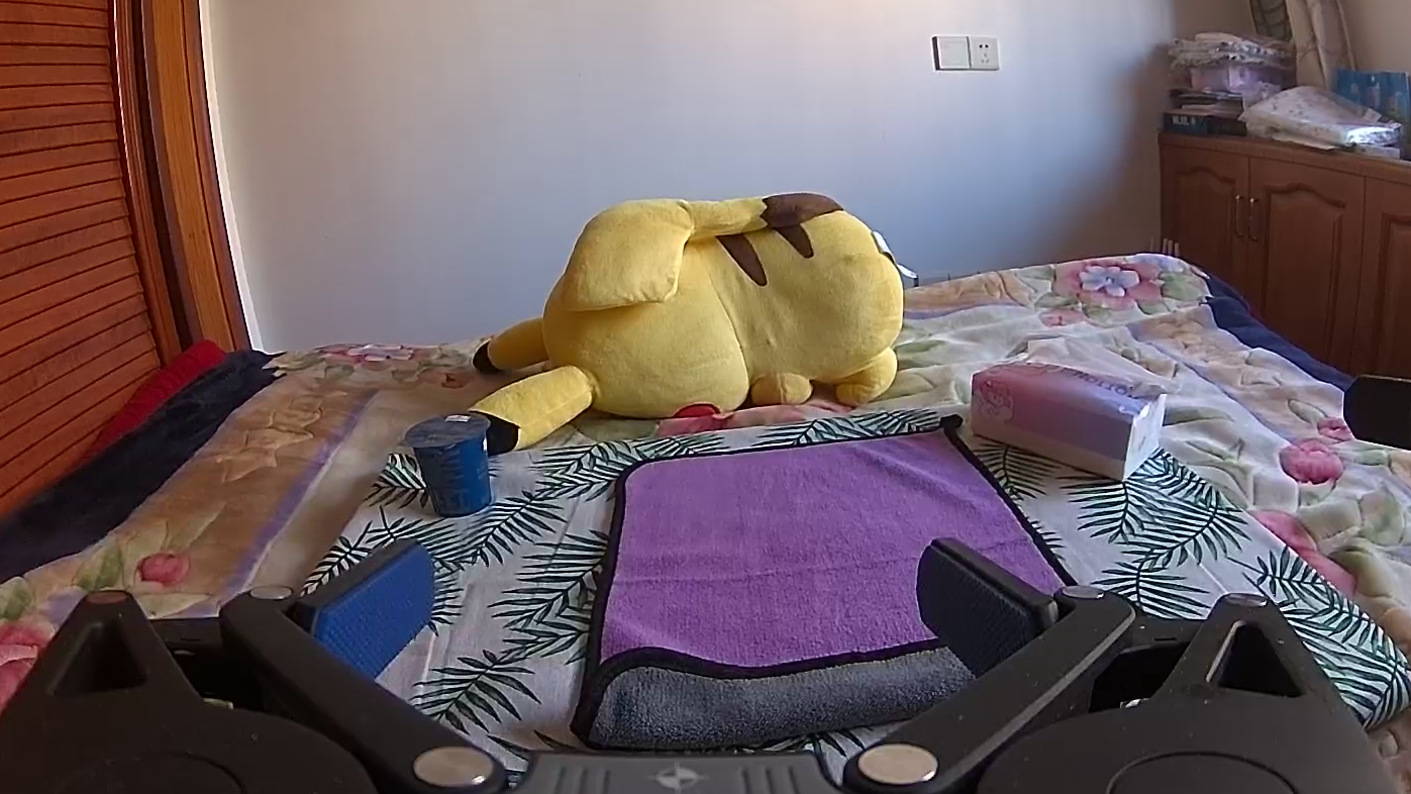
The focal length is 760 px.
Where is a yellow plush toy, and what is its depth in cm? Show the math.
Pixel: (676, 303)
Edges: (668, 200), (696, 404)
Size in the image = √((696 - 668)² + (404 - 200)²) = 206 px
Real size ≈ 21.7 cm
Distance from the camera = focal length · real size / size in the image = 760 · 21.7 / 206 = 80.1 cm
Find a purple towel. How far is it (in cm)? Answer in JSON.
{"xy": [766, 572], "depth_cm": 46.3}
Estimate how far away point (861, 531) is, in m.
0.496
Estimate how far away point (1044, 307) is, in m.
0.997
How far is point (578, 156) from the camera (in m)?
1.738
